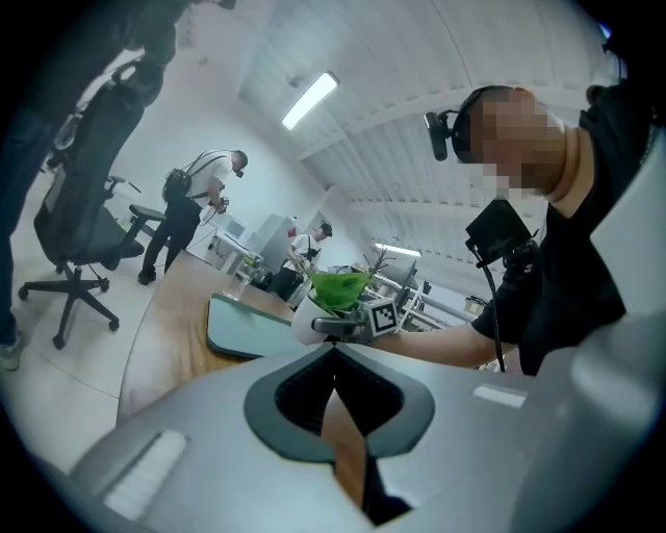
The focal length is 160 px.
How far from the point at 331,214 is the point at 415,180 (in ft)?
6.090

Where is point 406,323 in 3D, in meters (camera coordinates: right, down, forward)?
(1.576, 1.213, 3.012)

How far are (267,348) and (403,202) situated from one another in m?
2.890

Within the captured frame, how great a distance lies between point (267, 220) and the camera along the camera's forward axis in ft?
8.426

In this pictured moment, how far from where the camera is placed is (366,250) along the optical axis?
4.386 metres

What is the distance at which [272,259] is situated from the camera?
2.384 meters

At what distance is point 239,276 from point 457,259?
3.846 metres

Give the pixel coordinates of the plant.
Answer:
(336, 289)

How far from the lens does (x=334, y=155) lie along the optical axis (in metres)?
2.445

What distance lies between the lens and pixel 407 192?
2.269m

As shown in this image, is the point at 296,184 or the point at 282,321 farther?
the point at 296,184

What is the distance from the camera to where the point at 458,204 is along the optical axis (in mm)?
1797

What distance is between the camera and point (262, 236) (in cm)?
239.5

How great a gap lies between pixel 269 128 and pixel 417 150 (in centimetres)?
254.0

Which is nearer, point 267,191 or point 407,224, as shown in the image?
point 267,191

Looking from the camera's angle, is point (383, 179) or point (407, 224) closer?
point (383, 179)

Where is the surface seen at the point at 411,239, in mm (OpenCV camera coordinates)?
(1864, -606, 3394)

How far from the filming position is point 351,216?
146.20 inches
